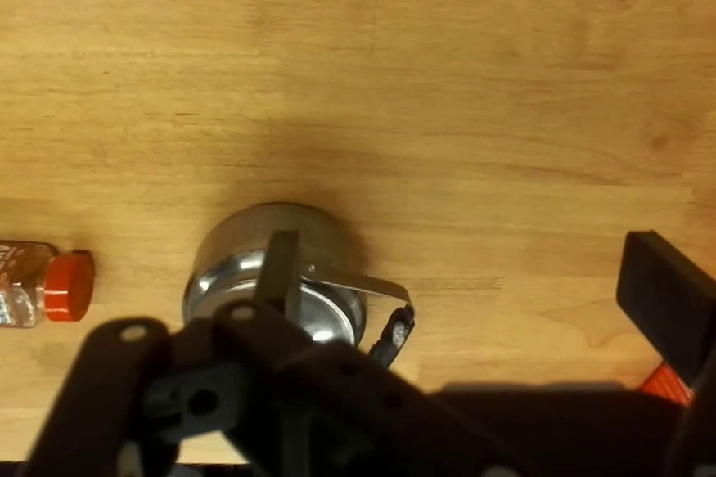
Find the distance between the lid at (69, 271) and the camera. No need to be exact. 38 centimetres
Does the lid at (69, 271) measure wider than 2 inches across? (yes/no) no
